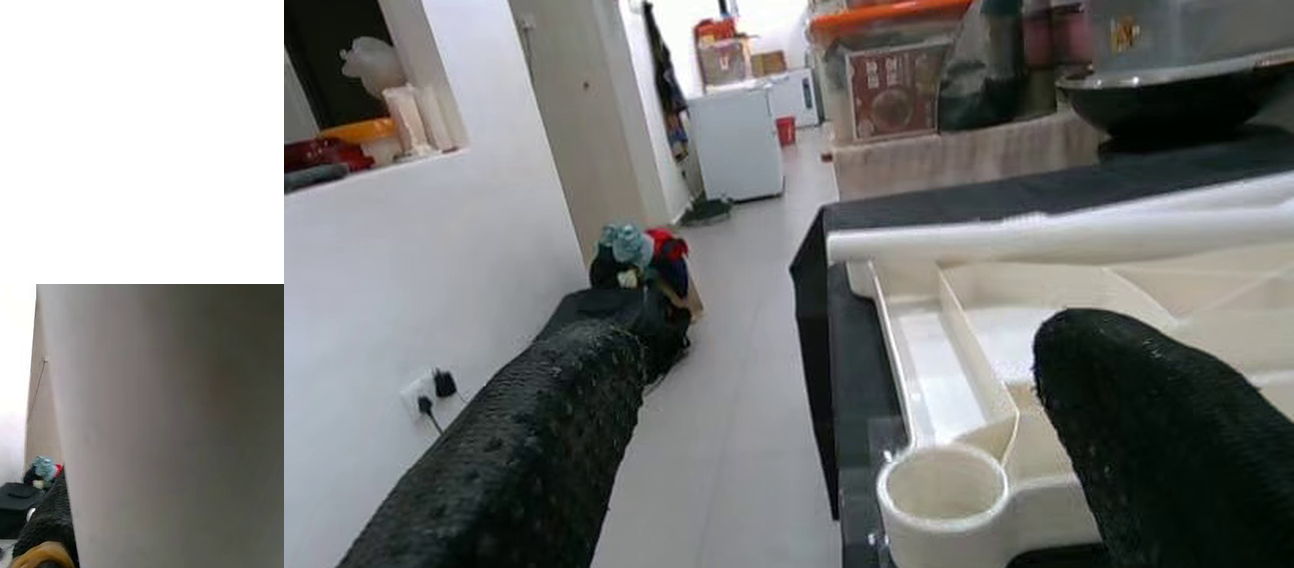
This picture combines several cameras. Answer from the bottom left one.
**Next, the distance between point column 111, row 512 and the tube at column 211, row 419. Give it in meters. Answer in JSON.**
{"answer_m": 0.026}

**What distance separates the tube at column 211, row 419 from the camera, in meters? Answer in JSON.**
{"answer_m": 0.054}

**Point column 240, row 359 — depth, in meters? Answer in JSON.**
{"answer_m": 0.053}

**Between point column 280, row 392 and point column 155, row 468, how far is it, in meters? Answer in JSON.**
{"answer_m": 0.025}

**How far away does point column 167, row 313 sit from the point where this was shot, in meters? Answer in JSON.**
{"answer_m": 0.052}

**How far off is point column 111, row 512 from whoever took this picture, in meters? Answer in JSON.**
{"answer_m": 0.061}

